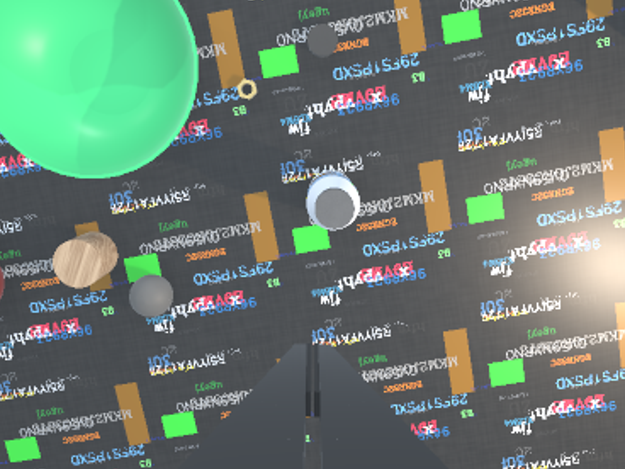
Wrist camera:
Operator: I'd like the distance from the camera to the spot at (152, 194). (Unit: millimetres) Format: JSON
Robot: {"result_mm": 525}
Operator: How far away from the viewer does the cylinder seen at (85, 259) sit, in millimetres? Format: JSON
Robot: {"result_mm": 495}
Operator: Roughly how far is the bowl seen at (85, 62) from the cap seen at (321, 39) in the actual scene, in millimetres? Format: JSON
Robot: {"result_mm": 215}
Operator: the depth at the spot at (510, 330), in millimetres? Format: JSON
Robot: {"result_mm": 547}
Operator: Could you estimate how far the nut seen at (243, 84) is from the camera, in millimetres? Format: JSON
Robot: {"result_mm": 498}
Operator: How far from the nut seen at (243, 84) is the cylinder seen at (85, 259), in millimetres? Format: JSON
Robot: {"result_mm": 211}
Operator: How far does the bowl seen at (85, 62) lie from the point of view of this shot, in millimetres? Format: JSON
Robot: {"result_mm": 499}
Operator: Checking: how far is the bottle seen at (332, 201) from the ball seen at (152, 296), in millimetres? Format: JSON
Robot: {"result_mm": 199}
